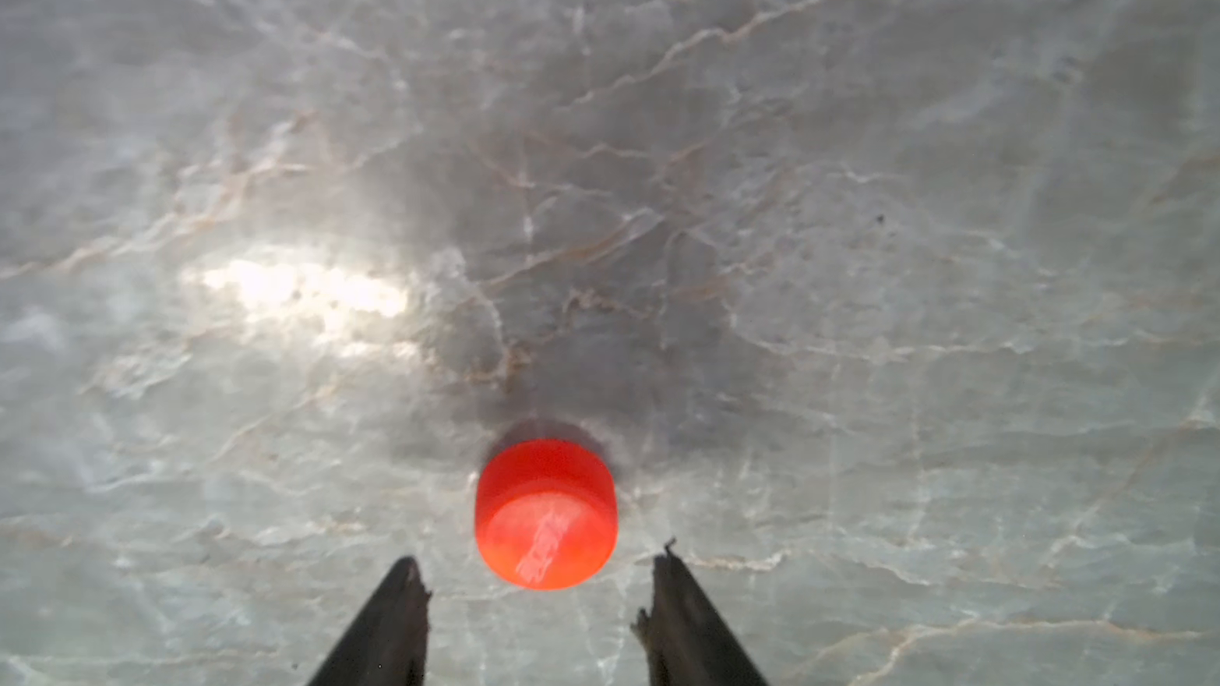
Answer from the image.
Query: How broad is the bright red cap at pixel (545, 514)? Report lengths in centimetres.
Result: 2.8 cm.
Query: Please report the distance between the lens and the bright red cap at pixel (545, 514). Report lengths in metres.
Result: 0.100 m.
